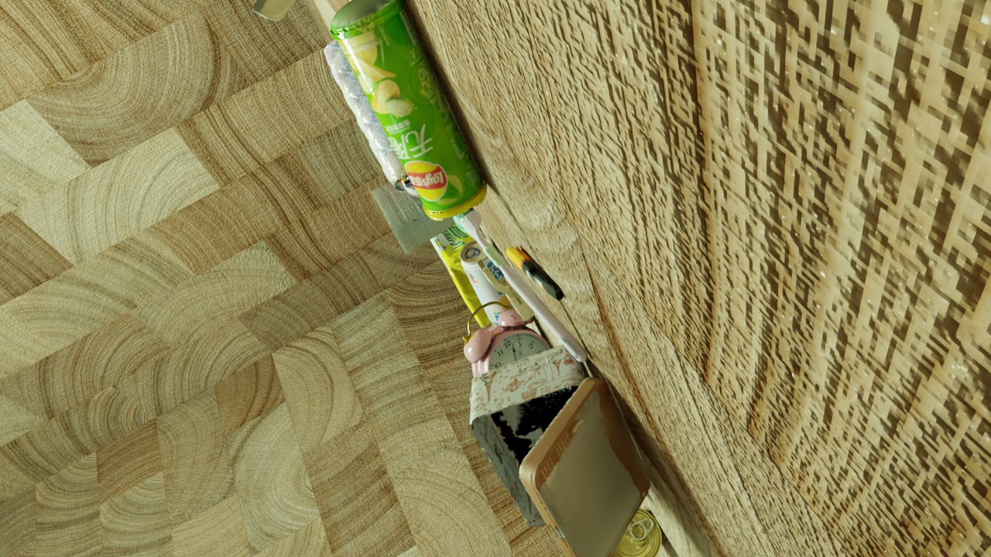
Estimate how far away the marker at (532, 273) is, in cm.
72.0
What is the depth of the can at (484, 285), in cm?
102.1
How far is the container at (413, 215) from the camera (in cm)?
111.3
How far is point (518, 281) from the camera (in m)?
0.70
